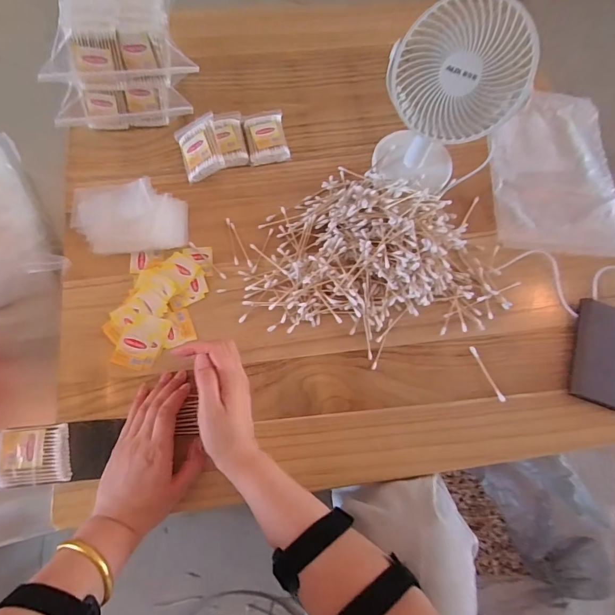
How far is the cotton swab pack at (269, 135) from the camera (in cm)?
58.4
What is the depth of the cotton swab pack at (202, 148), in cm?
55.7
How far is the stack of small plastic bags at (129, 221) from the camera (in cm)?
51.7
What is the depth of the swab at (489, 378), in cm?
48.7
